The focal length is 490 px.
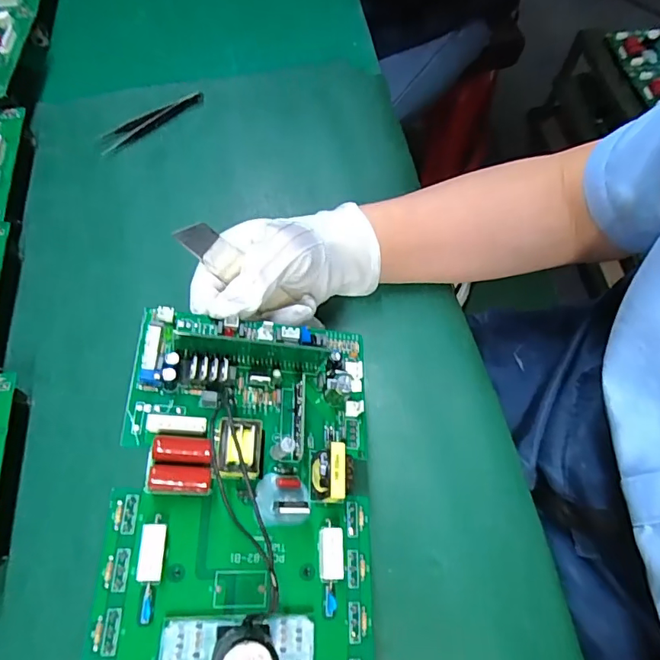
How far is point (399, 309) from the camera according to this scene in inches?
14.89

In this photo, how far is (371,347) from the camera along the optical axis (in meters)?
0.363

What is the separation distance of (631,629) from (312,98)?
1.722 ft

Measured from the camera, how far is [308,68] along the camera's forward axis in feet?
1.658

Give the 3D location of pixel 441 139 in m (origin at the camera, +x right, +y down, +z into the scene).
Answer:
(0.235, -0.402, 1.027)

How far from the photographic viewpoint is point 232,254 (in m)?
0.293

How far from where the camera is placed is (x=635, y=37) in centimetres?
107.9

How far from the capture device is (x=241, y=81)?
0.487m

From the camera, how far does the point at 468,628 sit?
290 millimetres

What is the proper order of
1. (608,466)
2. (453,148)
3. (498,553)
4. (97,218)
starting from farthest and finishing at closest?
1. (453,148)
2. (97,218)
3. (608,466)
4. (498,553)

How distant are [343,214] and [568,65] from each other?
45.68 inches

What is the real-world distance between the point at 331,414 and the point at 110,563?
127mm

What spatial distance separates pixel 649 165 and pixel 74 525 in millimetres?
423

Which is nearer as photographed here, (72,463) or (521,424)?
(72,463)

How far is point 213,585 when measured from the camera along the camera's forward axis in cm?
22.2

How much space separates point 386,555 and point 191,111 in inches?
16.55

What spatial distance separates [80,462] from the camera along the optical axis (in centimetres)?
32.4

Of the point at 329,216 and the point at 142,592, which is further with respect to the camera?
the point at 329,216

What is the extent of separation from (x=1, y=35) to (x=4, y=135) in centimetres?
12.2

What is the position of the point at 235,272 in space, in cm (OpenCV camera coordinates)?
(-5.7, -3.5, 29.6)

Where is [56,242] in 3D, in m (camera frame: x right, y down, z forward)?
(-0.224, -0.071, 0.399)

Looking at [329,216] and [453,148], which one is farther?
[453,148]

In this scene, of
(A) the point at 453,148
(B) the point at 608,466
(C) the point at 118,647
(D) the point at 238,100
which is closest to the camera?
(C) the point at 118,647
